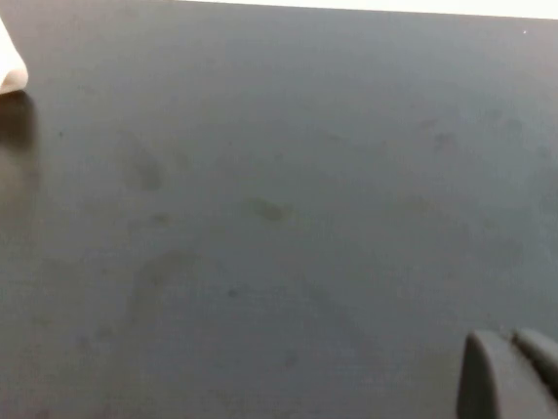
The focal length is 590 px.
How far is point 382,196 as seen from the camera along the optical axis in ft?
1.209

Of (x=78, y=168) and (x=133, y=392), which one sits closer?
(x=133, y=392)

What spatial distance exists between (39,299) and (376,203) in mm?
197

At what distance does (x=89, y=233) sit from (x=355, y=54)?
11.46 inches

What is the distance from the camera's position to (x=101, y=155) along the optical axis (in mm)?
370

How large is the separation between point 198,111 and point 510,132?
22.6 cm

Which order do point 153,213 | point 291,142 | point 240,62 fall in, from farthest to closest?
1. point 240,62
2. point 291,142
3. point 153,213

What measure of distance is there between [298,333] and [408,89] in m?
0.255

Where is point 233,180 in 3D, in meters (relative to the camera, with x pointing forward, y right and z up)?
(0.365, -0.028, 0.018)

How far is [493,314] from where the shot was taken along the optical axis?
310 mm

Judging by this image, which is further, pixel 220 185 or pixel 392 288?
pixel 220 185

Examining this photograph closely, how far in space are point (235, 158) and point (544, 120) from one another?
0.798 feet

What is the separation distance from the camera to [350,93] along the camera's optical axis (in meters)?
0.458

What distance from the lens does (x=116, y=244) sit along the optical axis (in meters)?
0.316

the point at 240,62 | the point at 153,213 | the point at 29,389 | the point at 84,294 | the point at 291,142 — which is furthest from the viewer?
the point at 240,62

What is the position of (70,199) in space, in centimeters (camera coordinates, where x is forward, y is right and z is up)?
(33.8, -11.9, 0.6)

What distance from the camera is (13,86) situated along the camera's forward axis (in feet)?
1.324

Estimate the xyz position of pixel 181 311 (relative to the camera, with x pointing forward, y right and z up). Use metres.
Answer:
(0.289, -0.048, -0.050)

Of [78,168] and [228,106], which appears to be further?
[228,106]

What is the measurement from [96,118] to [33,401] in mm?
208

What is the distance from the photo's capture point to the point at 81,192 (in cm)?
34.3

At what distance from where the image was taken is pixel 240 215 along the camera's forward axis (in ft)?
1.128

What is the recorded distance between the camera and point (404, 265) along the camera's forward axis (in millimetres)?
328
